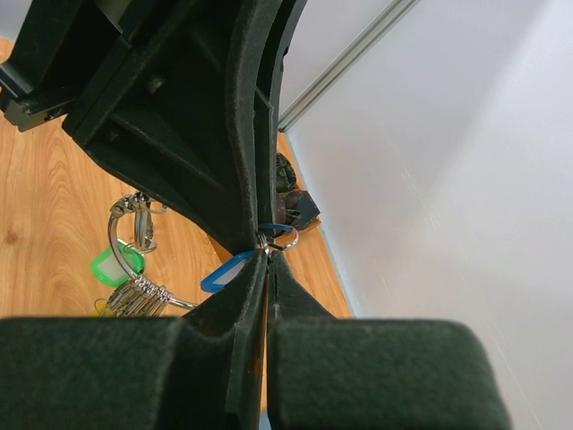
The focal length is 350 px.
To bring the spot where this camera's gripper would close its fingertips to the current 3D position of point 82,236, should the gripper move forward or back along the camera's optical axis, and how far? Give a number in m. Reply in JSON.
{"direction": "forward", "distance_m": 0.313}

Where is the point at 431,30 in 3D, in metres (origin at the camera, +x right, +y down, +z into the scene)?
(0.305, -0.377, 0.715)

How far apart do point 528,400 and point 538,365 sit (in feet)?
0.19

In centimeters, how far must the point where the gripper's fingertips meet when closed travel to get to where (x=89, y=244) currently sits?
40.4

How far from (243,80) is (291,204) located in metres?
0.58

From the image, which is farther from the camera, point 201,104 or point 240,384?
point 201,104

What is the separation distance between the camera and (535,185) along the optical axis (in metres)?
0.56

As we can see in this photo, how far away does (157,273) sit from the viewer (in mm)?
506

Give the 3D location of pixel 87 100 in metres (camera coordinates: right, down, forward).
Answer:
(-0.063, -0.036, 0.111)

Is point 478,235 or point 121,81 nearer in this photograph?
point 121,81

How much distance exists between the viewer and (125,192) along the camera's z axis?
21.21 inches

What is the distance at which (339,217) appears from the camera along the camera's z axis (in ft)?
2.73

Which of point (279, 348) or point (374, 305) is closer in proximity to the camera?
point (279, 348)

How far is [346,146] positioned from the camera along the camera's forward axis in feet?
2.75

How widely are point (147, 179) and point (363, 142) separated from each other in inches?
28.59

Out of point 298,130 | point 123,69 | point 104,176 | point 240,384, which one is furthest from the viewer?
point 298,130

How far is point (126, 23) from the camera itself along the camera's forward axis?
0.292 feet

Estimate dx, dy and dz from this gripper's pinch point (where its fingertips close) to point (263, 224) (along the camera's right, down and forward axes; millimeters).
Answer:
(-2, -14, 3)

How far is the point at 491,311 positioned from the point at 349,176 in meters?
0.40

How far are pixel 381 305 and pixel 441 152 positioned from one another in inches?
13.20

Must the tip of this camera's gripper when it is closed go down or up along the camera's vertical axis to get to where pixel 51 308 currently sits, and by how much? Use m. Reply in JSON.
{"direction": "down", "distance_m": 0.091}

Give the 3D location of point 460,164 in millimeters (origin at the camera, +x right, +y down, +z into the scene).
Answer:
(333, -91, 652)

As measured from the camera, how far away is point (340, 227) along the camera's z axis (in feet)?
2.72

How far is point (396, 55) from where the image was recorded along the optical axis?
766 millimetres

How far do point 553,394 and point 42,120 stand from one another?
27.87 inches

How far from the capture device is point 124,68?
101 millimetres

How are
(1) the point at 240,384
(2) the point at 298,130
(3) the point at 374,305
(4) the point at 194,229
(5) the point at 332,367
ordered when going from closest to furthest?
(5) the point at 332,367
(1) the point at 240,384
(4) the point at 194,229
(3) the point at 374,305
(2) the point at 298,130
